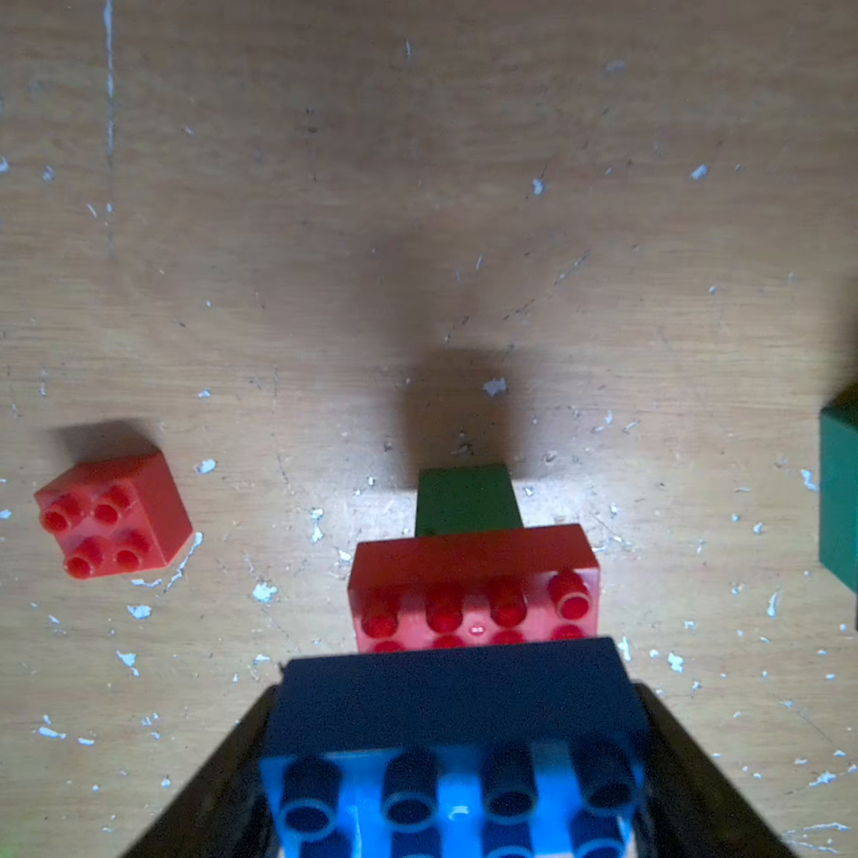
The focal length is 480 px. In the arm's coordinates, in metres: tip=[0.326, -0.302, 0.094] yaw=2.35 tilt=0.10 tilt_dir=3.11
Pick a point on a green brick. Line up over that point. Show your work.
Green brick: pixel (465, 497)
Going straight down, the gripper lands at: (440, 630)
Offset right in the image ~ 0.011 m
Offset up in the image ~ 0.006 m
Image right, in the arm's axes = (cos(yaw), sin(yaw)) = (cos(2.35), sin(2.35)) = (-0.703, 0.711)
Image up, in the arm's axes = (-sin(yaw), cos(yaw)) = (-0.711, -0.703)
Move = offset right * image right + offset up * image up = 0.011 * (-0.703, 0.711) + 0.006 * (-0.711, -0.703) = (-0.012, 0.004) m
Goal = tip + move = (0.326, -0.302) + (-0.012, 0.004) = (0.314, -0.298) m
Distance to move = sqrt((-0.012)**2 + 0.004**2) = 0.013 m
Lined up already (within 0.02 m)? 0.013 < 0.02, so yes
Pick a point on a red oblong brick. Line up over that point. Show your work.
Red oblong brick: pixel (475, 587)
Going straight down, the gripper lands at: (440, 630)
Offset right in the image ~ 0.008 m
Offset up in the image ~ 0.007 m
Image right, in the arm's axes = (cos(yaw), sin(yaw)) = (cos(2.35), sin(2.35)) = (-0.703, 0.711)
Image up, in the arm's axes = (-sin(yaw), cos(yaw)) = (-0.711, -0.703)
Move = offset right * image right + offset up * image up = 0.008 * (-0.703, 0.711) + 0.007 * (-0.711, -0.703) = (-0.011, 0.001) m
Goal = tip + move = (0.326, -0.302) + (-0.011, 0.001) = (0.315, -0.301) m
Distance to move = sqrt((-0.011)**2 + 0.001**2) = 0.011 m
Lined up already (within 0.02 m)? 0.011 < 0.02, so yes
